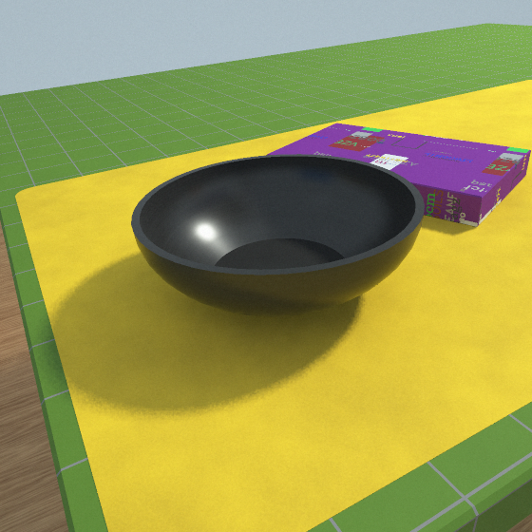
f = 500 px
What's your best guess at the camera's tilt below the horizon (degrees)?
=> around 30°
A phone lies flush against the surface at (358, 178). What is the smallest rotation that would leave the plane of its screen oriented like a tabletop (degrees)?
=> around 78°
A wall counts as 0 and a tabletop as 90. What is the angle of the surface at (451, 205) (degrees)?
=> around 0°
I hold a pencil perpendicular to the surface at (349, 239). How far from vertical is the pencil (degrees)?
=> around 35°
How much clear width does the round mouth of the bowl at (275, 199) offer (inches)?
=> around 5 inches
